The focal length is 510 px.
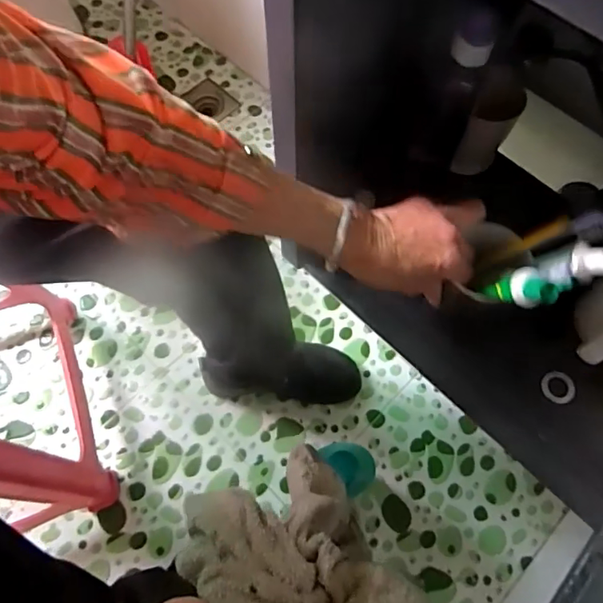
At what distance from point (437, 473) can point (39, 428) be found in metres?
0.628

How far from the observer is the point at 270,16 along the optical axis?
1.069 ft

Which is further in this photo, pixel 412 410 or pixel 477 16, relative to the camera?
pixel 412 410

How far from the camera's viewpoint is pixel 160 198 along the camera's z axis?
1.090 ft

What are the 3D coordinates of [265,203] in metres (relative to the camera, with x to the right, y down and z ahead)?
(-0.025, -0.070, 0.363)

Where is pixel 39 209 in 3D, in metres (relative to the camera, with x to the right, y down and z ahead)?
(-0.153, -0.054, 0.299)

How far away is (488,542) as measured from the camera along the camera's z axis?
29.34 inches

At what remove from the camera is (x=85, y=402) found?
0.822m

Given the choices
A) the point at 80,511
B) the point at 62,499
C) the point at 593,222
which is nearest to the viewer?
the point at 593,222

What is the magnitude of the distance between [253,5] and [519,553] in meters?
1.101

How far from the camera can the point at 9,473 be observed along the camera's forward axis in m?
0.534

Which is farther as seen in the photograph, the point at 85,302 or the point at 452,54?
the point at 85,302

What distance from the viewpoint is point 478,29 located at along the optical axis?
42.1cm

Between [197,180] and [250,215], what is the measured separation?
46mm

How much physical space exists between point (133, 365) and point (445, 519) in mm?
545

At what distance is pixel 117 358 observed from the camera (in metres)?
0.851

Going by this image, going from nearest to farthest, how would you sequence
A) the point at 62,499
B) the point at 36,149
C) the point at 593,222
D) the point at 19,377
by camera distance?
the point at 36,149 → the point at 593,222 → the point at 62,499 → the point at 19,377

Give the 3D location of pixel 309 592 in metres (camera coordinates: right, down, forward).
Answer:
(0.004, 0.161, 0.282)

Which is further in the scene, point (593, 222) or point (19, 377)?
point (19, 377)

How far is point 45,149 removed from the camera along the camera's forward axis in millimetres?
251

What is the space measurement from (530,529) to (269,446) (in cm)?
40.4

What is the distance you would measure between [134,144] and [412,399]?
0.652m

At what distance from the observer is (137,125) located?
29.2 cm
